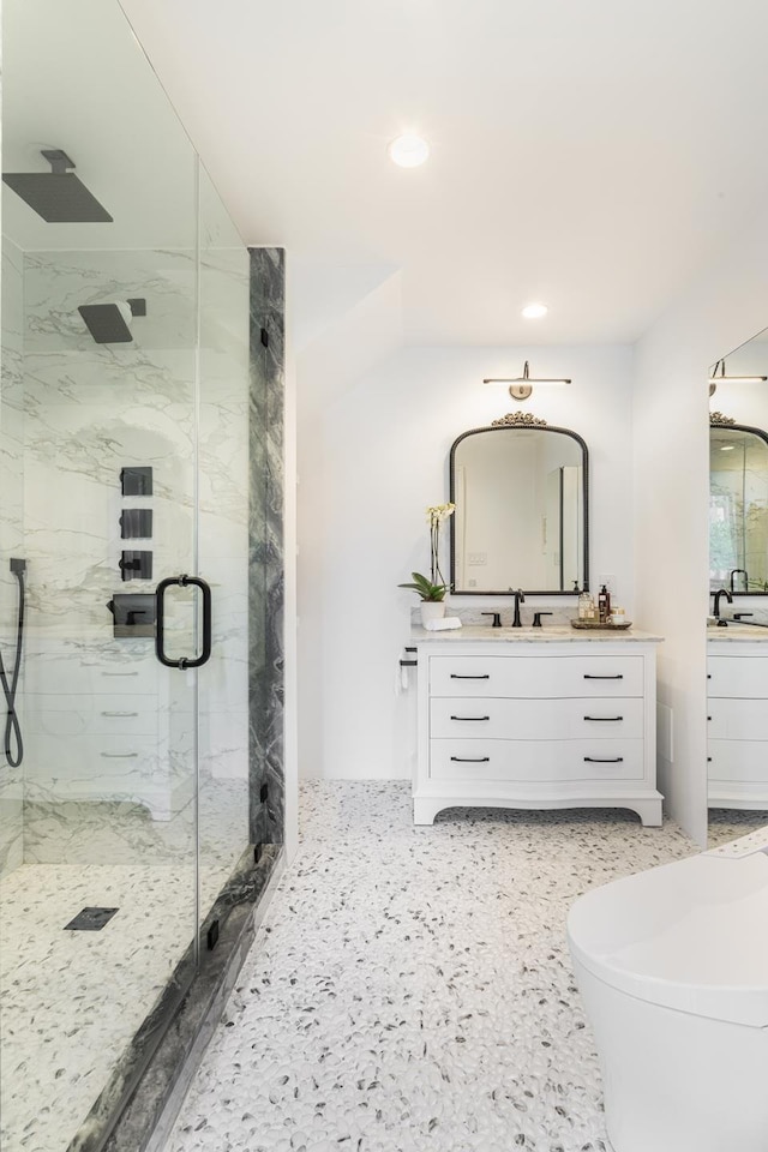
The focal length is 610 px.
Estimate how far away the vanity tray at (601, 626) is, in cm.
300.6
